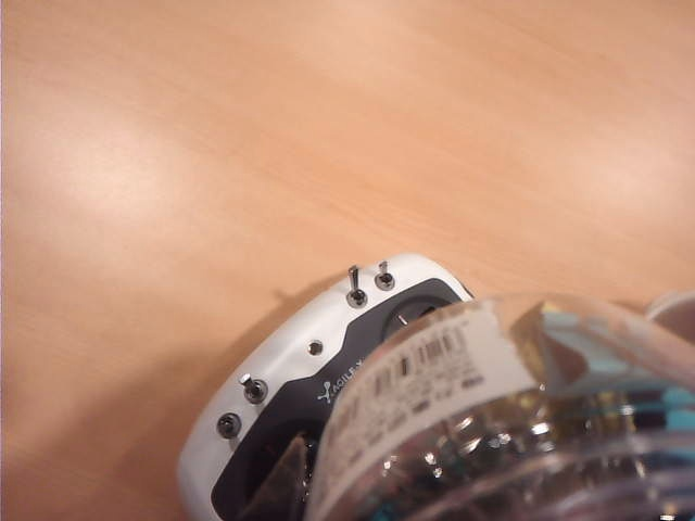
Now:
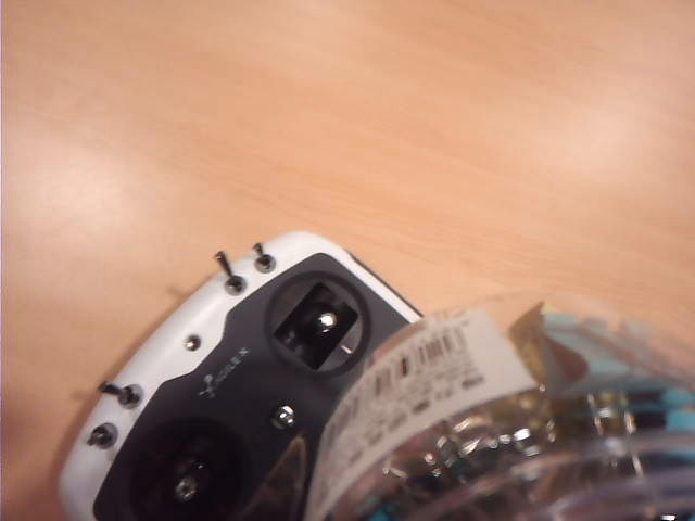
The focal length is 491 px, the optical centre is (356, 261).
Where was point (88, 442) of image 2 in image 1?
[214, 429]
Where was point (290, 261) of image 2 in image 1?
[408, 282]
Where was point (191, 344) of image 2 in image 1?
[313, 349]
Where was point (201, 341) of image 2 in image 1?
[323, 347]
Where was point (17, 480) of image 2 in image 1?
[115, 454]
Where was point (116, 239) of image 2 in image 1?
[229, 235]
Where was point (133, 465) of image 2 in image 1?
[251, 457]
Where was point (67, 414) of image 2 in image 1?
[169, 396]
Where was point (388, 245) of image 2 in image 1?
[480, 275]
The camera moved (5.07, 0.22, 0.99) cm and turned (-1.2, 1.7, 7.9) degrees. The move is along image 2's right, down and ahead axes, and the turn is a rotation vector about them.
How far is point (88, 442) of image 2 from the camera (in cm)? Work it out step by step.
Match in image 1: (214, 429)
Lens distortion: small
Without the rotation = (214, 429) rotated by (1.2, -1.7, -7.9) degrees = (223, 438)
Shift in x = 223 - 88 = 135 px
Pixels from centre = 223 - 356 = -133 px
Depth = (focal length * move right - pixels from centre * move ahead) / shift = (491 * 5.07 - (-133) * 0.99) / 135 = (2489.37 - (-131.67)) / 135 = 2621.04 / 135 = 19.4 cm
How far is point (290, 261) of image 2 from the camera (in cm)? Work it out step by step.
Match in image 1: (408, 282)
Lens distortion: small
Without the rotation = (408, 282) rotated by (1.2, -1.7, -7.9) degrees = (395, 265)
Shift in x = 395 - 290 = 105 px
Pixels from centre = 395 - 356 = 39 px
Depth = (focal length * move right - pixels from centre * move ahead) / shift = (491 * 5.07 - 39 * 0.99) / 105 = (2489.37 - 38.61) / 105 = 2450.76 / 105 = 23.3 cm
